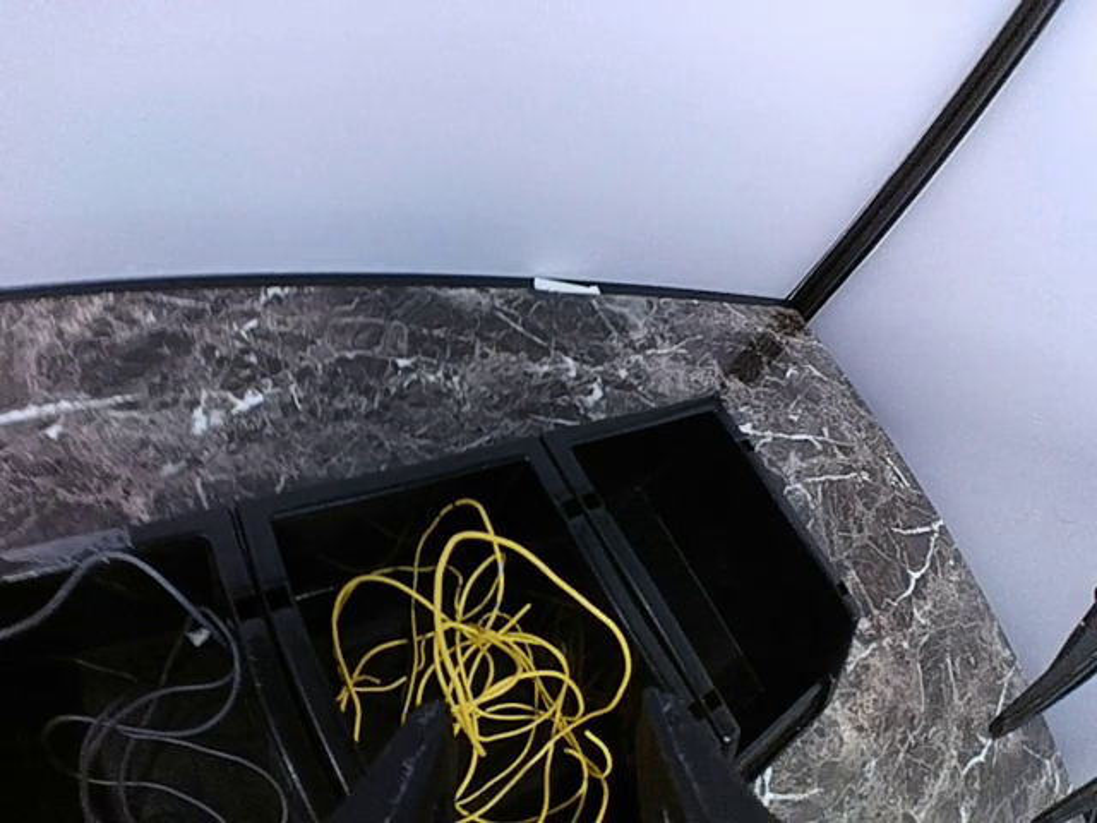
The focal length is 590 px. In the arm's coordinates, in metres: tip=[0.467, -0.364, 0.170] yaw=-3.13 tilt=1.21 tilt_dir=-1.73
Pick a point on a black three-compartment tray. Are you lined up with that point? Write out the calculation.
Black three-compartment tray: pixel (657, 510)
Going straight down, the gripper lands at: (390, 795)
Error right in the picture: about 0.138 m
Error up in the picture: about 0.168 m
Picture right, in the arm's axes = (cos(yaw), sin(yaw)) = (cos(-3.13), sin(-3.13)) = (-1.000, -0.012)
Picture up, in the arm's axes = (-sin(yaw), cos(yaw)) = (0.012, -1.000)
Move = error right * picture right + error up * picture up = 0.138 * (-1.000, -0.012) + 0.168 * (0.012, -1.000) = (-0.136, -0.170) m
Target = tip + move = (0.467, -0.364) + (-0.136, -0.170) = (0.331, -0.534) m
Length of the move = sqrt((-0.136)^2 + (-0.170)^2) = 0.218 m
Lined up (within 0.02 m)? 0.218 >= 0.02, so no
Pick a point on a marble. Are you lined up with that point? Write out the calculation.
Marble: pixel (149, 407)
Going straight down, the gripper lands at: (390, 795)
Error right in the picture: about -0.147 m
Error up in the picture: about 0.152 m
Picture right, in the arm's axes = (cos(yaw), sin(yaw)) = (cos(-3.13), sin(-3.13)) = (-1.000, -0.012)
Picture up, in the arm's axes = (-sin(yaw), cos(yaw)) = (0.012, -1.000)
Move = error right * picture right + error up * picture up = -0.147 * (-1.000, -0.012) + 0.152 * (0.012, -1.000) = (0.149, -0.150) m
Target = tip + move = (0.467, -0.364) + (0.149, -0.150) = (0.616, -0.514) m
Length of the move = sqrt(0.149^2 + (-0.150)^2) = 0.211 m
Lined up (within 0.02 m)? 0.211 >= 0.02, so no
